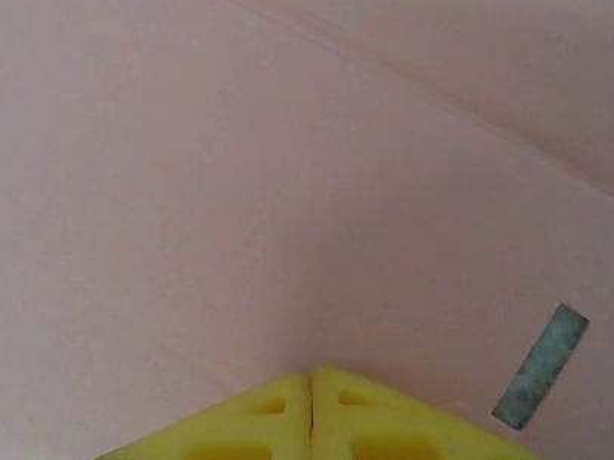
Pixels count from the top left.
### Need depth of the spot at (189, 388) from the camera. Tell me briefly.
10.5 centimetres.

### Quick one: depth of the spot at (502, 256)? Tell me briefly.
Close to 9.1 centimetres.

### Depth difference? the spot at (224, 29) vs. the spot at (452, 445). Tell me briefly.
Roughly 2.8 centimetres farther from the camera.

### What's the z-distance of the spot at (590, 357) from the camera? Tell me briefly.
Somewhere near 9.0 centimetres.

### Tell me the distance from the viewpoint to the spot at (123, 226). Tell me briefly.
Around 10.6 centimetres.

